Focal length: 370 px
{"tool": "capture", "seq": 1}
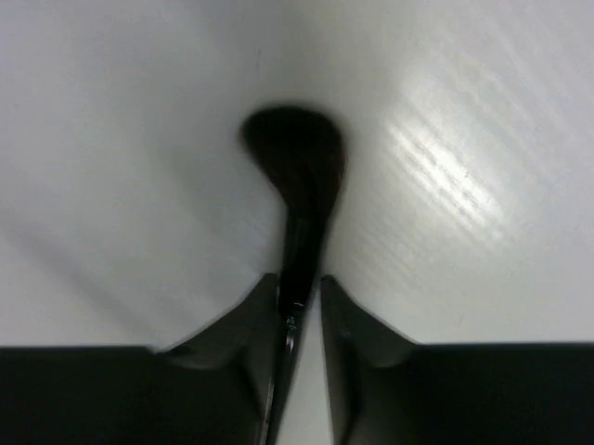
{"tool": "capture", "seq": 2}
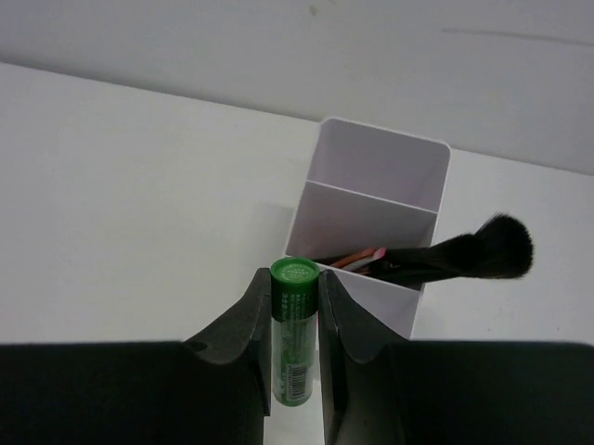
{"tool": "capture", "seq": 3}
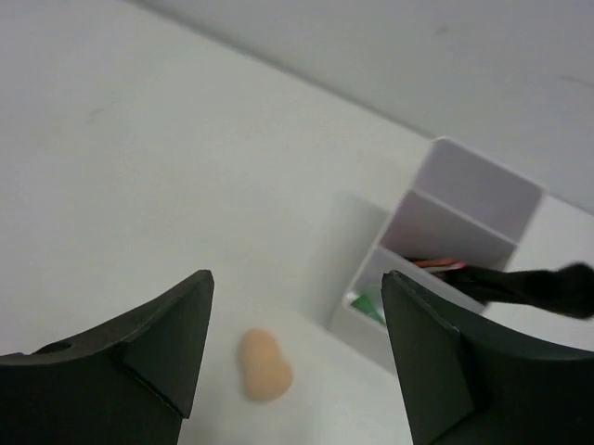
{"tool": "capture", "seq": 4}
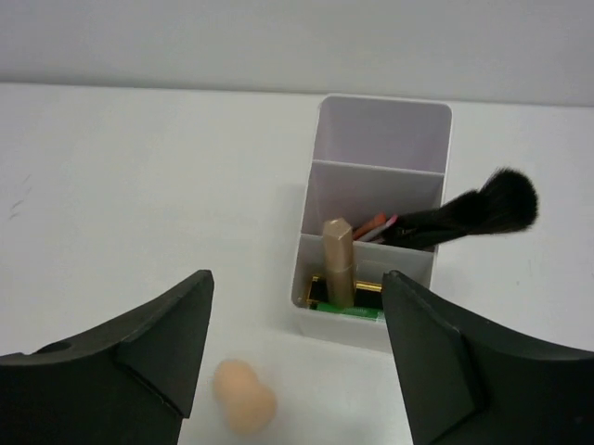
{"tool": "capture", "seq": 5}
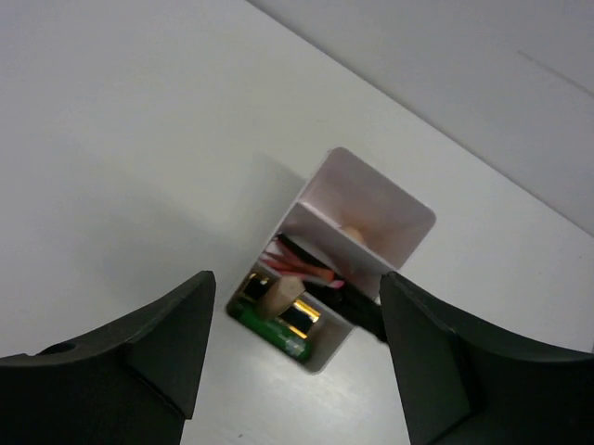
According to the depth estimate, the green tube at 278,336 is 31 cm from the camera.
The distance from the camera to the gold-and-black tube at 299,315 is 34 cm.
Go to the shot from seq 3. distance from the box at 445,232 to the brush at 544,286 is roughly 9 cm
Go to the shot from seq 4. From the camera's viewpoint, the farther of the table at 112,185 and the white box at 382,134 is the table.
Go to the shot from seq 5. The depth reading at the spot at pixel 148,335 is 9 cm.
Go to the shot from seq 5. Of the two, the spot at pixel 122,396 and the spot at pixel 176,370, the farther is the spot at pixel 176,370.
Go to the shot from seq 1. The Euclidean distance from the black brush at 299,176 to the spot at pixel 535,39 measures 8 cm.
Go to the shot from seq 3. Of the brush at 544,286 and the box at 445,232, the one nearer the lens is the brush.
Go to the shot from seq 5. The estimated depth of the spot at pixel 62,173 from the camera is 35 cm.
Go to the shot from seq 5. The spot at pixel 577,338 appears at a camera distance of 42 cm.
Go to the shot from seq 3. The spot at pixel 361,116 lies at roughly 50 cm from the camera.
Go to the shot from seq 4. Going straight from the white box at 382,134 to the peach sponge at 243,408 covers 23 cm.
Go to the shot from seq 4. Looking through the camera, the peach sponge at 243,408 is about 26 cm away.
